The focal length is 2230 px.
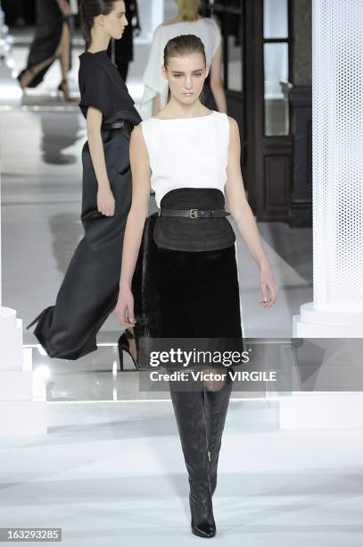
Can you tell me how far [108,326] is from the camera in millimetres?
10785

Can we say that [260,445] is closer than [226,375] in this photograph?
No

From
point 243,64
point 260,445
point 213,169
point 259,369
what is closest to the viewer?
point 213,169

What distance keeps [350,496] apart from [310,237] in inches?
303

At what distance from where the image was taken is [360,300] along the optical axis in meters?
8.40

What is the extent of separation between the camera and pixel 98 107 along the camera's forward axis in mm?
8534

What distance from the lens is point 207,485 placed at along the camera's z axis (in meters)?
6.33

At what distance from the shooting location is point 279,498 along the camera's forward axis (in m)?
6.94

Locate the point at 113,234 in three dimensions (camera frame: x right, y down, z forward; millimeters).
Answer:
(-270, -154, 8858)

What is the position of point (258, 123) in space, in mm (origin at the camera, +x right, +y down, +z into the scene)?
(525, -1023, 15249)

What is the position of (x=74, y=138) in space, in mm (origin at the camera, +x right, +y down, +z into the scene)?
(-1093, -1380, 22753)

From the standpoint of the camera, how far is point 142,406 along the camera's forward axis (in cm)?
865

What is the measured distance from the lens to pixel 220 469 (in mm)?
7415

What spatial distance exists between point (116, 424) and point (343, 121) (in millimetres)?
1399

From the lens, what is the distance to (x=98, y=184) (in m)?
8.65

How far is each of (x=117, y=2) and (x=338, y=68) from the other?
0.91m

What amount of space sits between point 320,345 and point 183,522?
1930 millimetres

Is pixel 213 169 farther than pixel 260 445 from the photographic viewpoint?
No

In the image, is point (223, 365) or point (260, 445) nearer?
point (223, 365)

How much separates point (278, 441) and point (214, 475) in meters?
1.34

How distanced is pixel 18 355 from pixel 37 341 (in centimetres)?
191

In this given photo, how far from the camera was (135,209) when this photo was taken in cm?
627

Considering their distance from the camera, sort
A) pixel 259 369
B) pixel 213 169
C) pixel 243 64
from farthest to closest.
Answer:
1. pixel 243 64
2. pixel 259 369
3. pixel 213 169
